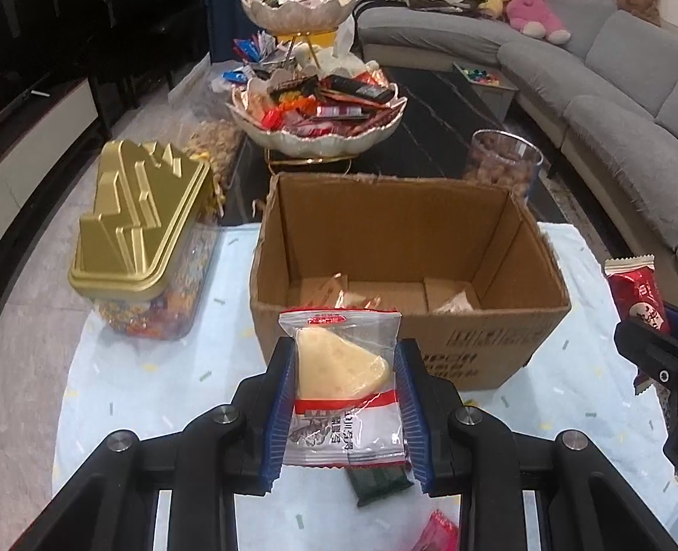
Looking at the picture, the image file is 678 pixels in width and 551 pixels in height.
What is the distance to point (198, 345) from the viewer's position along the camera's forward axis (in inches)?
14.34

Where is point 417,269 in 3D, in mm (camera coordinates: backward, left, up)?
(-401, -89, 7)

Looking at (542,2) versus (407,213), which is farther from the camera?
(542,2)

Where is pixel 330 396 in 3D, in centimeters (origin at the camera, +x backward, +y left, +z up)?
(-10.8, 0.3, -3.8)

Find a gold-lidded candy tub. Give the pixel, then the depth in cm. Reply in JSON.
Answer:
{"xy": [140, 234], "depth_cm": 29.4}

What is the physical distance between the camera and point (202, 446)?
64mm

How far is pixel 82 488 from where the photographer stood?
4.7cm

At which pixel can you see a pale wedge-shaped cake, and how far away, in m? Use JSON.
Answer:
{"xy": [339, 368], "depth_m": 0.112}

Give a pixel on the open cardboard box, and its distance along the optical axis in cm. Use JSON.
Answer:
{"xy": [502, 327], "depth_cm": 23.1}

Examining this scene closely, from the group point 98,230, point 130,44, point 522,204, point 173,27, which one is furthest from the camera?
point 173,27

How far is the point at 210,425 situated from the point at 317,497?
0.853 feet

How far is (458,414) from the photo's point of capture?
0.073 meters

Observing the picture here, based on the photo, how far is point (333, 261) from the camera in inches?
15.42

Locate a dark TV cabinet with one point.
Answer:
(0, 53)

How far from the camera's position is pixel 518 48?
133.7 cm

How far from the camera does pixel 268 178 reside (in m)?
0.559

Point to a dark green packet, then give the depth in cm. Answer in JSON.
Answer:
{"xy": [379, 482], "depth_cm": 27.4}

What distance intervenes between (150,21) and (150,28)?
0.053 m

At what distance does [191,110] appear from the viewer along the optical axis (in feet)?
1.562

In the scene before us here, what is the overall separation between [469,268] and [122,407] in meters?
0.415

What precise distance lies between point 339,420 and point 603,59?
2.178 meters

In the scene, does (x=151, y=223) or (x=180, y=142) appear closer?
(x=151, y=223)
